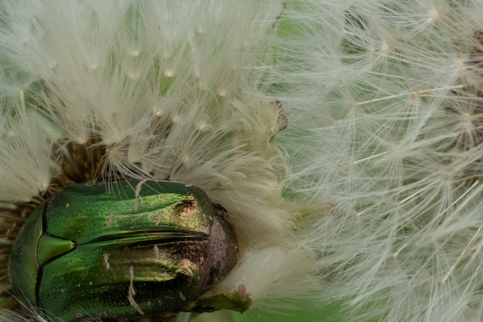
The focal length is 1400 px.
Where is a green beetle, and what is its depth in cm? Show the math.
Position in the image: (125, 257)
Opposite edges: (8, 262), (239, 251)
Size in pixels = √((239 − 8)² + (262 − 251)²) = 231 px
Physical size ≈ 1.5 cm
Depth = focal length × physical size / size in pixels = 1400 × 1.5 / 231 = 9.1 cm
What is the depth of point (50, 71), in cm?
10.1
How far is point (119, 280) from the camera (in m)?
0.09
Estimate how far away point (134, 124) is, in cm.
9.9
